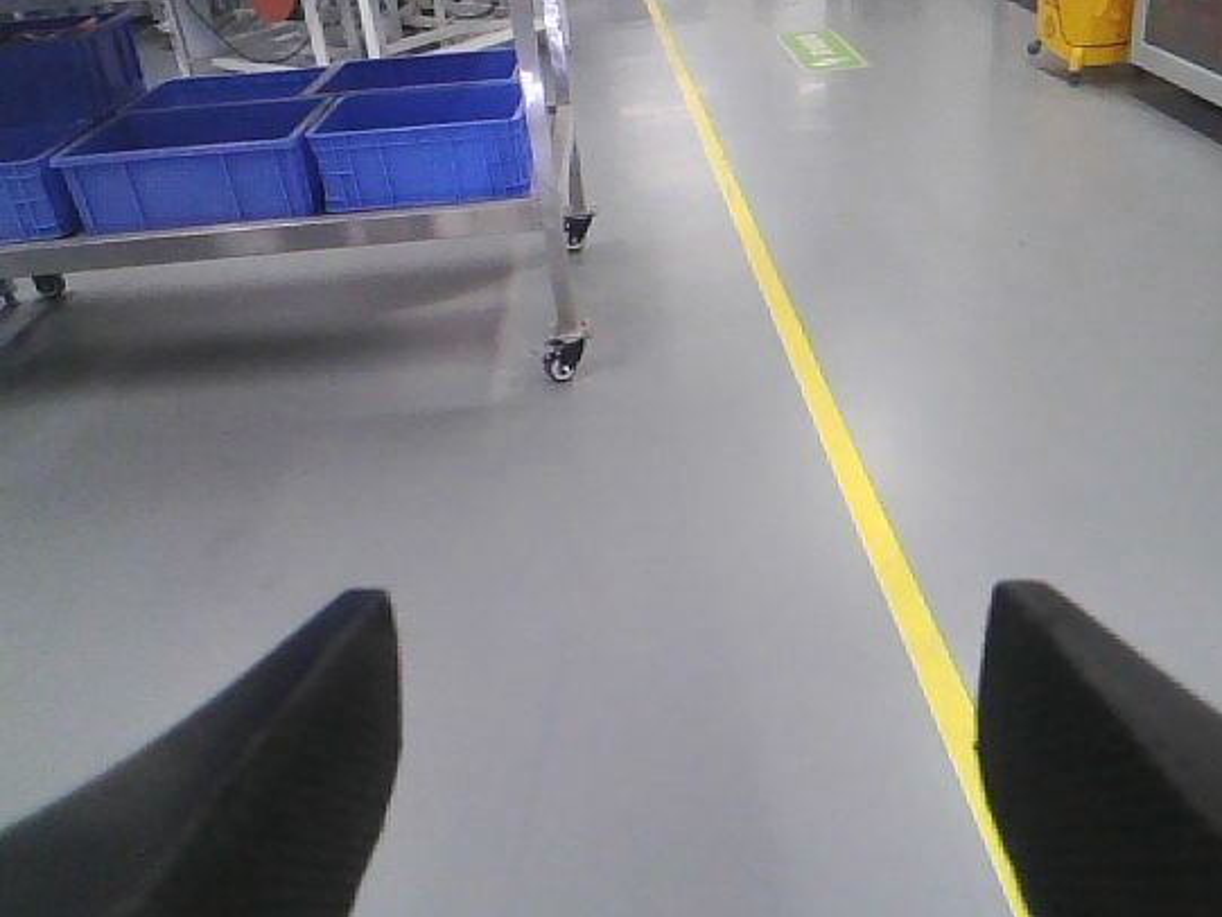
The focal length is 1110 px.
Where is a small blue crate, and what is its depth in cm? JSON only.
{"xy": [430, 145], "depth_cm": 209.8}
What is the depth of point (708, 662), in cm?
151.8
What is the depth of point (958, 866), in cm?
121.3
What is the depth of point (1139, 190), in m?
2.98
